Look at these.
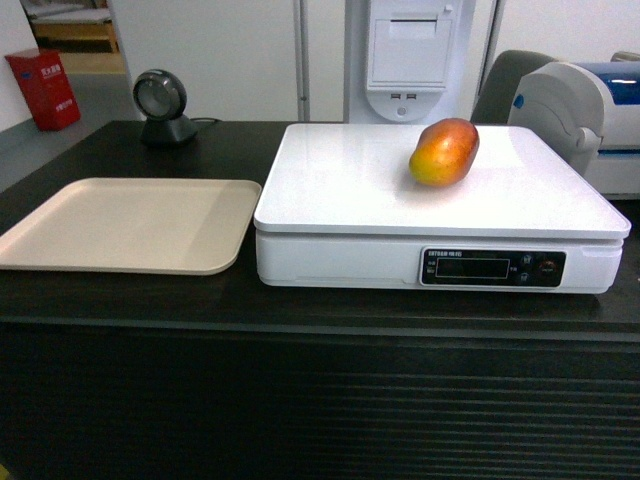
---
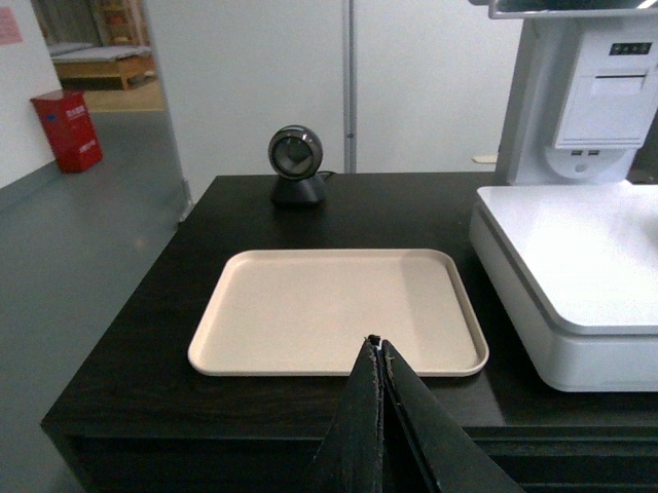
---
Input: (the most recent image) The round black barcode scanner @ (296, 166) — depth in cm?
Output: I'd say 70 cm.
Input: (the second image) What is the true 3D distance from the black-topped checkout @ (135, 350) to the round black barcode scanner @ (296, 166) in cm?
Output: Around 39 cm.
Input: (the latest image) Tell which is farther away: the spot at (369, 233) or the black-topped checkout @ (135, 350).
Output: The spot at (369, 233) is the more distant one.
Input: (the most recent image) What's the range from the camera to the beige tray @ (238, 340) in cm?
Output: 45 cm, roughly.
